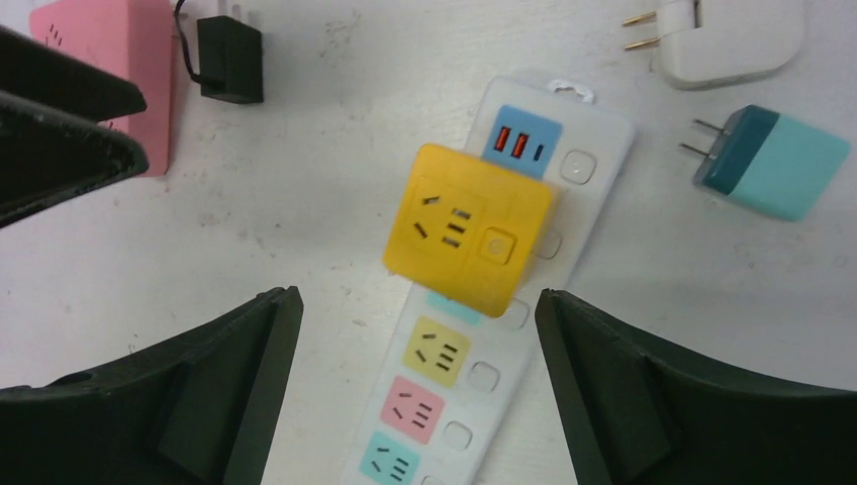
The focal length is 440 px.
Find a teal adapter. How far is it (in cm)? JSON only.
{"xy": [774, 162], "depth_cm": 19.6}
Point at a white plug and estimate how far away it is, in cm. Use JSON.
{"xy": [728, 36], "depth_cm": 20.5}
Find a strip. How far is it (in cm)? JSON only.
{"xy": [456, 403], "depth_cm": 25.6}
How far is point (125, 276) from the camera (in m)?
0.376
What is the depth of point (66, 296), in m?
0.406
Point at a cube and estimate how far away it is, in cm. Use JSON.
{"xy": [468, 229], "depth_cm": 18.2}
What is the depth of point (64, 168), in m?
0.140
